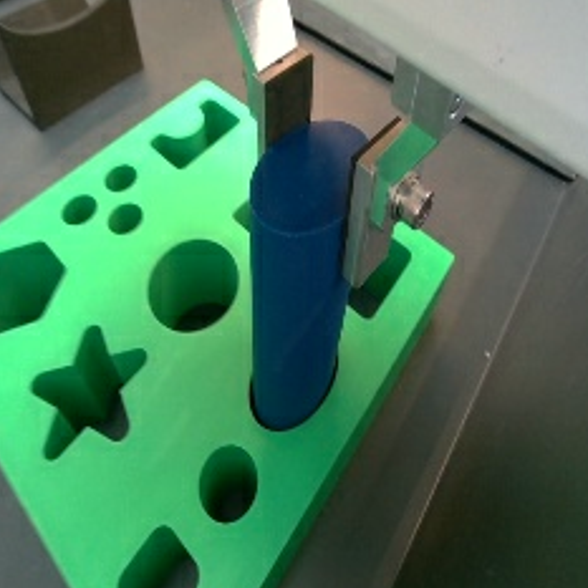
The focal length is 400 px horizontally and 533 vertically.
> Depth to the point at x=511, y=281, please. Reply in plain English.
The camera is 30.2 cm from the point at x=511, y=281.
> what is distance of the point at x=372, y=46 to the camera
Reply in plain English.
It's roughly 43.9 cm from the lens.
> Where in the image can you see a green board?
x=82, y=288
> Where in the image can you see the large circle?
x=198, y=281
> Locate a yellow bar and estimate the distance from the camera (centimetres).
I don't see any yellow bar in this image.
